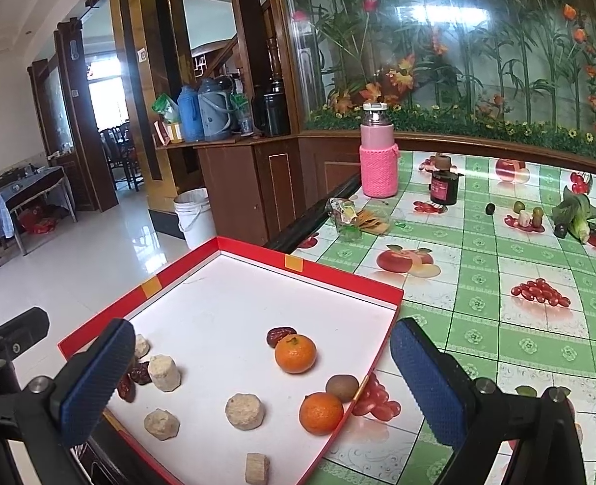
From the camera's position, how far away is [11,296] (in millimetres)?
1612

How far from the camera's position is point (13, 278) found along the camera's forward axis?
1.86 m

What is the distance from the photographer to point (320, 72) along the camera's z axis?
139.1cm

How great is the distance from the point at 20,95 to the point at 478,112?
18.198 ft

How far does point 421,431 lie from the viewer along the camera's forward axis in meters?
0.19

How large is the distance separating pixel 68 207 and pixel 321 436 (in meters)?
3.96

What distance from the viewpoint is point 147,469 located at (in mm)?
158

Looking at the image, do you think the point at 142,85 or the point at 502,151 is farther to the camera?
the point at 142,85

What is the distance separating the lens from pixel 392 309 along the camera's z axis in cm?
30.9

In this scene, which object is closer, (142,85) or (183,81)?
(142,85)

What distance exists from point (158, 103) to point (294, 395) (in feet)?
6.56

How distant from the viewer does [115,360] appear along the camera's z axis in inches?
3.17

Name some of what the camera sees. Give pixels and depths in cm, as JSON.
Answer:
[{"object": "brown kiwi", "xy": [341, 388], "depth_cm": 21.2}, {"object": "green fruit-print tablecloth", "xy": [511, 285], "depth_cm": 31.5}, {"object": "pink-sleeved bottle", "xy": [378, 157], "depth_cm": 55.2}, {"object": "dark jar", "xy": [443, 182], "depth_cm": 52.4}, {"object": "red-rimmed white tray", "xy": [344, 280], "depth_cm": 33.2}]

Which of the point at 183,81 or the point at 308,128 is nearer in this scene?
the point at 308,128

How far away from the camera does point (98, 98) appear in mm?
3510

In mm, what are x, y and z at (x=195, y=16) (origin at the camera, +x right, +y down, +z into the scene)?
(-1472, -3487, 3504)

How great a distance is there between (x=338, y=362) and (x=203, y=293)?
181mm

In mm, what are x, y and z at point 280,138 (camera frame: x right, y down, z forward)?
(-86, -541, 1511)
